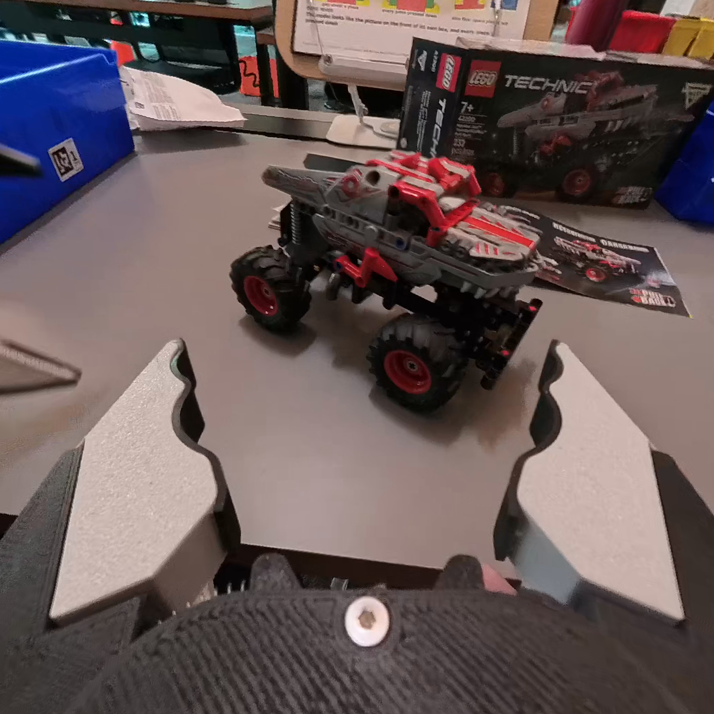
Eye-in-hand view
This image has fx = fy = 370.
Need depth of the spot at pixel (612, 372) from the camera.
Maybe 25.5 cm.
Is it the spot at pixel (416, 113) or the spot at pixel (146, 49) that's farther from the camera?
The spot at pixel (146, 49) is further away.
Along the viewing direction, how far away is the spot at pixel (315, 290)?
That's 30.8 cm.
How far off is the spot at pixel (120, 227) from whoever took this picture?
Around 36.4 cm.
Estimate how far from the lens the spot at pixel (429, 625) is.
It's 4.8 cm away.
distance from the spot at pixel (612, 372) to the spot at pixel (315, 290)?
About 22.8 cm.
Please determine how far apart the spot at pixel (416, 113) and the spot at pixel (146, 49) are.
It's about 254.7 cm.
